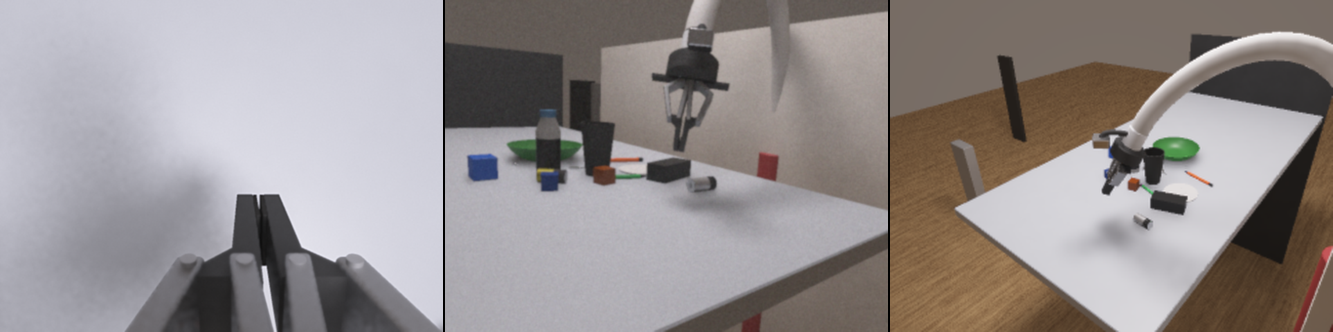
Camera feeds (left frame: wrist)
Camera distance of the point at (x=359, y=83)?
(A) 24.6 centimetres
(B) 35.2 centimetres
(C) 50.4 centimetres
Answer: A
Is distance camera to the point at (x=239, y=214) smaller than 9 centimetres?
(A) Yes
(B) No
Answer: B
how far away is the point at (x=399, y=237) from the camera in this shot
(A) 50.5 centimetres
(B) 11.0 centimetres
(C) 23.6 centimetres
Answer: C
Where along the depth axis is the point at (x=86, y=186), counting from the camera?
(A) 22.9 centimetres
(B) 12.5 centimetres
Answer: A
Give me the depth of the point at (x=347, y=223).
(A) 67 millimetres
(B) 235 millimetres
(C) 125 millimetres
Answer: B
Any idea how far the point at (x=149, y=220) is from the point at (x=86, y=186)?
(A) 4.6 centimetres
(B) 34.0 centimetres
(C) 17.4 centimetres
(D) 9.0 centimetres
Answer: A
